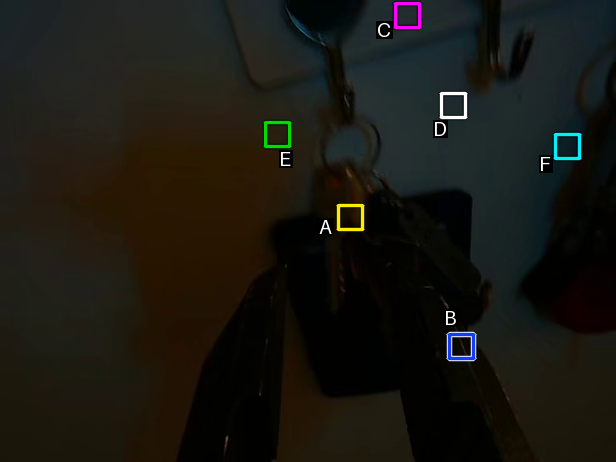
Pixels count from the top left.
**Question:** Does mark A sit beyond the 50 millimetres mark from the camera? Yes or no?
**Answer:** Yes.

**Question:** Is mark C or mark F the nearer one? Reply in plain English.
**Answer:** Looks like mark C.

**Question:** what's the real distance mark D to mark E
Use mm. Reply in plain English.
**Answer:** Roughly 52 millimetres.

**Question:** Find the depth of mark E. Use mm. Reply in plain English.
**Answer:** Roughly 117 millimetres.

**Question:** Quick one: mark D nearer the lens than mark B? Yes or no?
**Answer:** No.

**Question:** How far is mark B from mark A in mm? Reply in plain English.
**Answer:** Best guess: 50 millimetres.

